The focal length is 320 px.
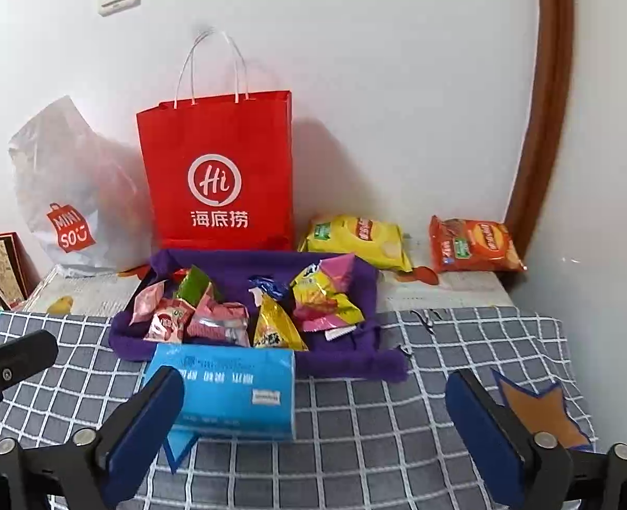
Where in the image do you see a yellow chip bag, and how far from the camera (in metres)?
[356, 239], 0.532 metres

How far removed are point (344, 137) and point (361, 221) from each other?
0.15m

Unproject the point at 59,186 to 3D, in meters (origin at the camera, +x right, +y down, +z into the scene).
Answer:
(-0.387, -0.113, 0.373)

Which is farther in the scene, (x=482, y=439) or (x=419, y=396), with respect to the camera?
(x=419, y=396)

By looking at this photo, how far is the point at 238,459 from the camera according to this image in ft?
0.87

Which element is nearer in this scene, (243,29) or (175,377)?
(175,377)

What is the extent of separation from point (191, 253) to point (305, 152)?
10.23 inches

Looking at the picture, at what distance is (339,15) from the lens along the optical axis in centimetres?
41.9

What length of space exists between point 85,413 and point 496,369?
1.712ft

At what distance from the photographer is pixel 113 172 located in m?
0.45

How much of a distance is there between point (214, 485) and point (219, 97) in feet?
1.71

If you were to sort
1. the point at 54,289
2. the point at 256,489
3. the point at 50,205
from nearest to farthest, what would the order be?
the point at 256,489 → the point at 50,205 → the point at 54,289

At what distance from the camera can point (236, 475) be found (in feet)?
0.82

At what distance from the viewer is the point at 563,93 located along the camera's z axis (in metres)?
0.41

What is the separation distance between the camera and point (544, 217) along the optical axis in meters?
0.52

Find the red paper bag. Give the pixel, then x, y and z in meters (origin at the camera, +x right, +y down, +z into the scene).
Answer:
(220, 174), at (-0.134, -0.118, 0.442)

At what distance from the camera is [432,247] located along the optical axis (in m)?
0.57

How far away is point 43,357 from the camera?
0.11 metres

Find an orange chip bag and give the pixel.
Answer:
(470,244)

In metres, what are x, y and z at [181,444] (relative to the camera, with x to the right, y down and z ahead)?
(-0.138, 0.193, 0.271)
